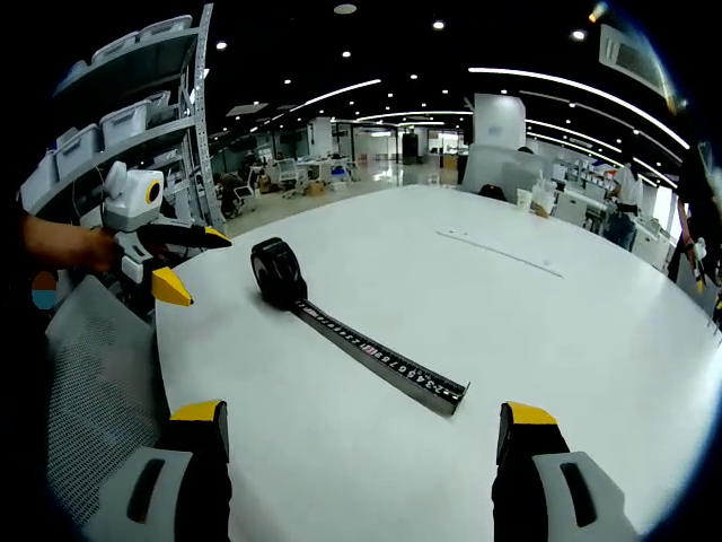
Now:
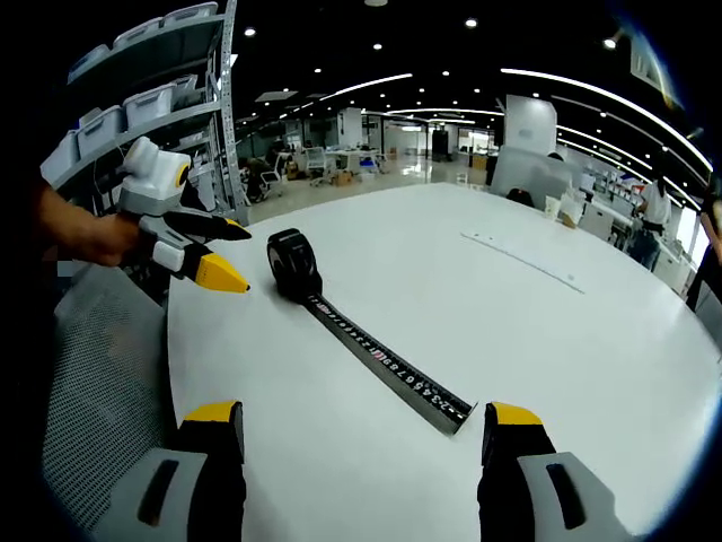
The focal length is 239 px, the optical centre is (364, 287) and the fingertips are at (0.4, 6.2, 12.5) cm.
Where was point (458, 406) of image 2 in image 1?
[452, 388]
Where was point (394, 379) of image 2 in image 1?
[386, 370]
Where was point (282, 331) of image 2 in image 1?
[270, 336]
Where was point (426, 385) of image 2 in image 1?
[419, 372]
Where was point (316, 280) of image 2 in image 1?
[301, 286]
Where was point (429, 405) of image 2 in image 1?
[423, 390]
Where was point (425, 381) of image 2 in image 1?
[417, 368]
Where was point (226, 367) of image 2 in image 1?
[218, 375]
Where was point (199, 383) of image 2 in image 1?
[192, 393]
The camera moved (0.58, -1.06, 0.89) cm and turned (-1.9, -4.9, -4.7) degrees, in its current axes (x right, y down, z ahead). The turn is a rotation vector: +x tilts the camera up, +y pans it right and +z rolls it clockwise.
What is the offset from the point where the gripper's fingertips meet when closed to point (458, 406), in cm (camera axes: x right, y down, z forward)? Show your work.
Match in image 1: (452, 388)
Lens distortion: too large to triangulate
Estimated depth ≈ 16.7 cm
Right of the camera ≈ 7.6 cm
Down from the camera ≈ 9.7 cm
From the fingertips = (right, down, depth) - fingertips = (7.6, 9.7, 16.7) - (0.4, 6.2, 12.5) = (7.2, 3.5, 4.2) cm
Between the fingers? no
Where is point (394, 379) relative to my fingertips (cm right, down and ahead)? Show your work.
Match in image 1: (386, 370)
Lens distortion: too large to triangulate
Estimated depth ≈ 20.0 cm
Right of the camera ≈ 2.6 cm
Down from the camera ≈ 8.2 cm
From the fingertips = (right, down, depth) - fingertips = (2.6, 8.2, 20.0) - (0.4, 6.2, 12.5) = (2.2, 2.0, 7.5) cm
Between the fingers? no
